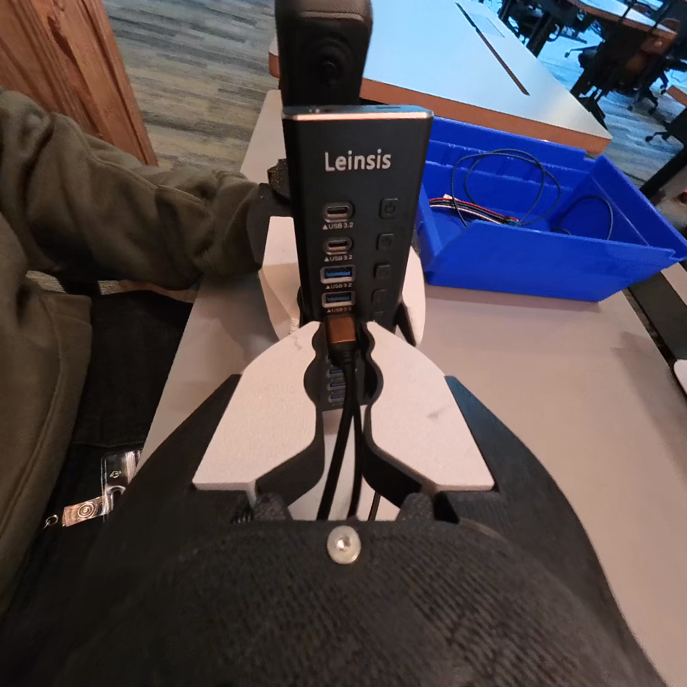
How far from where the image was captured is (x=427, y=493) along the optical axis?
0.206 feet

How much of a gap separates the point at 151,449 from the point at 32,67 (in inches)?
29.04

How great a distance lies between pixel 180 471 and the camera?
66 mm

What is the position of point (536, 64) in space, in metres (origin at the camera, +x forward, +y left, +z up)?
(0.873, -0.586, 0.843)

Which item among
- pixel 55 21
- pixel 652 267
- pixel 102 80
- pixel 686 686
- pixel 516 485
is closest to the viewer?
pixel 516 485

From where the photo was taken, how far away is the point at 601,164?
0.424 m

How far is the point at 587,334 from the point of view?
374 mm

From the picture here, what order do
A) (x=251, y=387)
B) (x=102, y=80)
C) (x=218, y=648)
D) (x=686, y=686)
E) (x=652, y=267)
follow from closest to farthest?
(x=218, y=648)
(x=251, y=387)
(x=686, y=686)
(x=652, y=267)
(x=102, y=80)

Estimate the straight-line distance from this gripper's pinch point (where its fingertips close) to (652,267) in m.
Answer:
0.417

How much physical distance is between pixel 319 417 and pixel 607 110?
5.450 metres

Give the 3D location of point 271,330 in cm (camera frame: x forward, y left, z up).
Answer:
(28.9, 7.3, 1.3)

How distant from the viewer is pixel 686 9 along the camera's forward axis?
2.174 meters

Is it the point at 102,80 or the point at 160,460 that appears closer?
the point at 160,460

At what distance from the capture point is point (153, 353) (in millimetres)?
291

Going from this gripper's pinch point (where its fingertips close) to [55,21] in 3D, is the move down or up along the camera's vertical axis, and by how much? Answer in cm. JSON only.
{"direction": "up", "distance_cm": 51.0}

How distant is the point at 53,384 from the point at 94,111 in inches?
26.27

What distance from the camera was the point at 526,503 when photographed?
60 millimetres

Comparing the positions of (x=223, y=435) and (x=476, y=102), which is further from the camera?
(x=476, y=102)

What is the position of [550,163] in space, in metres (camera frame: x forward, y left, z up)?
(0.430, -0.308, 0.269)

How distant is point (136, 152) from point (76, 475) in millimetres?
776

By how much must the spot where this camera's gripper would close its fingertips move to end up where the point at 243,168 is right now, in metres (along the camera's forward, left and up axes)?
(0.270, 0.144, 0.244)

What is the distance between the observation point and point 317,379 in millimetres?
101

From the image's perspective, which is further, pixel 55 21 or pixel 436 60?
pixel 436 60

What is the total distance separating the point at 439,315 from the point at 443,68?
718 mm

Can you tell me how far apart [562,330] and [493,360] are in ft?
0.414

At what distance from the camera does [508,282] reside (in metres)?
0.362

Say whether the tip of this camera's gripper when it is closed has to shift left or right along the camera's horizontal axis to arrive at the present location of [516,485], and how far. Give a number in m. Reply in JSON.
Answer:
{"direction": "right", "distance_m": 0.038}
